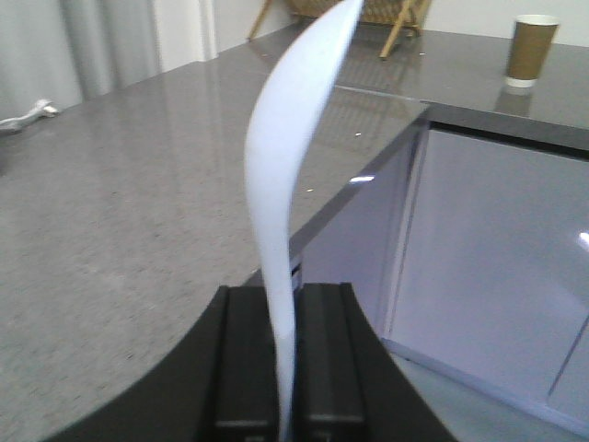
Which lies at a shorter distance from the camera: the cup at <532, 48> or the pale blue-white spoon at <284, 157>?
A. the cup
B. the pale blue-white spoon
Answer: B. the pale blue-white spoon
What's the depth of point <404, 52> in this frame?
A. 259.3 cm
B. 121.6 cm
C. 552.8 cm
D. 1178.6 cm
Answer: B. 121.6 cm
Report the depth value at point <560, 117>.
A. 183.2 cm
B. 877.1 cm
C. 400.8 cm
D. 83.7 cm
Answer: D. 83.7 cm
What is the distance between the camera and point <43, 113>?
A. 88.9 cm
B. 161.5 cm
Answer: A. 88.9 cm
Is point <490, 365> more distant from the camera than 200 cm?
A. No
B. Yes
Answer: A. No
